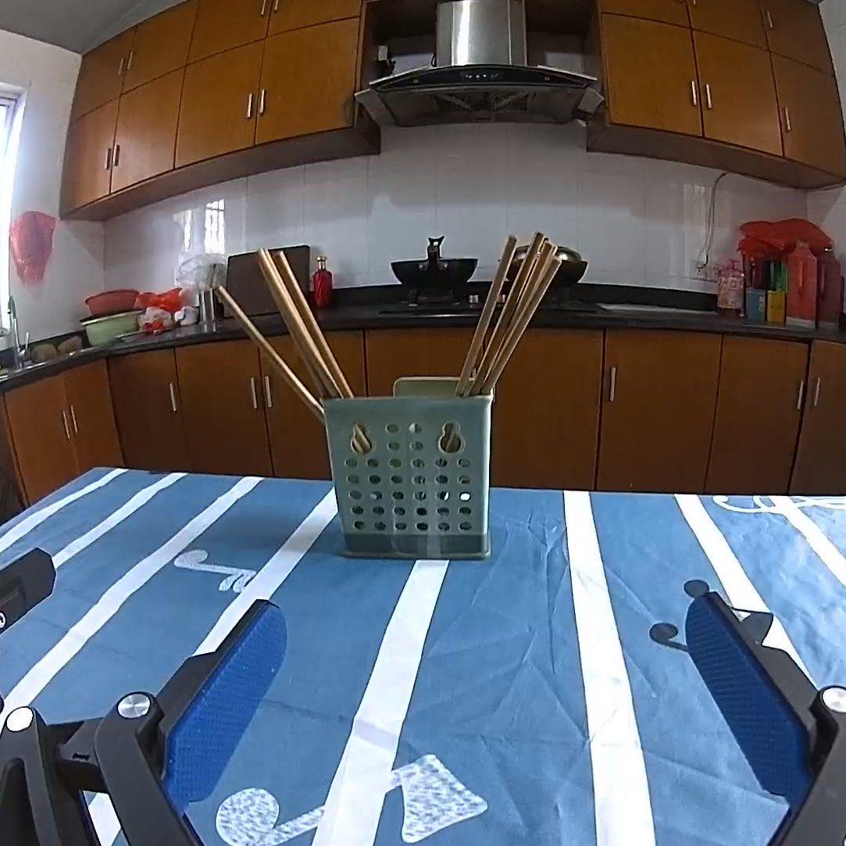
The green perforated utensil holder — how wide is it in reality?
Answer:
Approx. 12.3 cm
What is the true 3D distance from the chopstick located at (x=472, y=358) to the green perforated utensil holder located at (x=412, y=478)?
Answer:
Approx. 10.6 cm
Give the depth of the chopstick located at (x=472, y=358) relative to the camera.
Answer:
Approx. 32.6 cm
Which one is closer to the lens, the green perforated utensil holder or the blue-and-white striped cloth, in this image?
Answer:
The blue-and-white striped cloth
